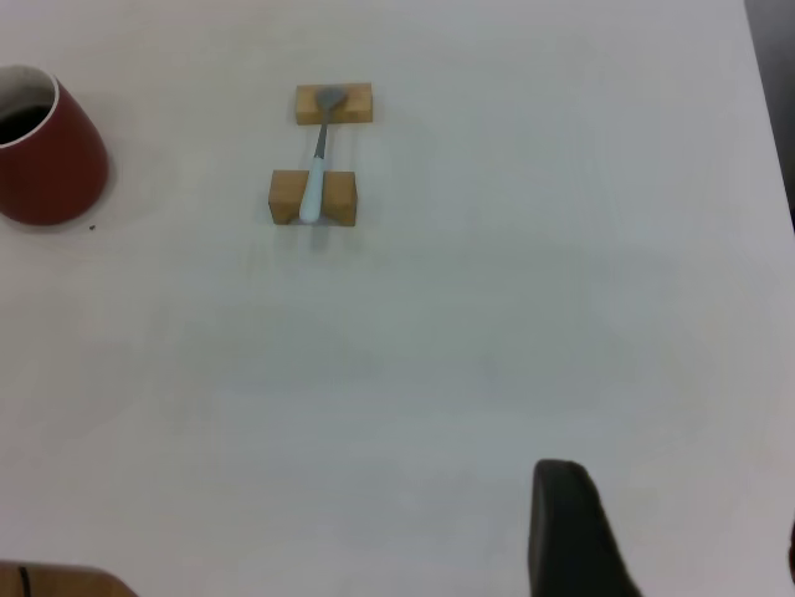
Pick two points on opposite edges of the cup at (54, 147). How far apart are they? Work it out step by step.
Actual size ≈ 10.8 cm
Edge pixels: (54, 77), (54, 224)
Size in the image = 224 - 77 = 147 px
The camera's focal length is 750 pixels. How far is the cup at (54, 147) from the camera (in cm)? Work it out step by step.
Depth = focal length · actual size / size in the image = 750 · 10.8 / 147 = 55.1 cm
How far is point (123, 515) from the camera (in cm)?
47.0
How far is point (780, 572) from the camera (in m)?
0.442
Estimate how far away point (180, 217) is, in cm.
58.2
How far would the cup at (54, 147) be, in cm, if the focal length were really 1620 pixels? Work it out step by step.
Depth = focal length · actual size / size in the image = 1620 · 10.8 / 147 = 119.0 cm
